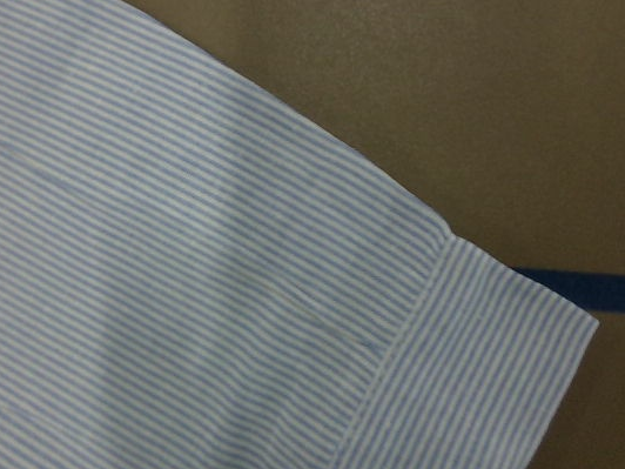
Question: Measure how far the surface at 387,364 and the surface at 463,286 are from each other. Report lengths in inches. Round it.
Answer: 1in

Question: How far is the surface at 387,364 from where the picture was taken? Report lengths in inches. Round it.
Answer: 6in

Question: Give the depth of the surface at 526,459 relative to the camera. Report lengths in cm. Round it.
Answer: 14cm

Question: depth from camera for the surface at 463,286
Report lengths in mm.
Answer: 145mm

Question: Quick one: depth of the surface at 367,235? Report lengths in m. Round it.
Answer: 0.15m

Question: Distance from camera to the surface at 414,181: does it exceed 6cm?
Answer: yes

